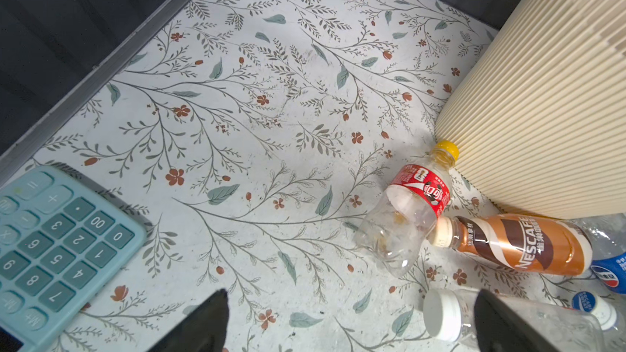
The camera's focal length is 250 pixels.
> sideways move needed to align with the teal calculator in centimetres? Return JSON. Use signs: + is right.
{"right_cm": -23.5}
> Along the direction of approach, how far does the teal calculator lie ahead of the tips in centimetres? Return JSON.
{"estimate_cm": 10.2}
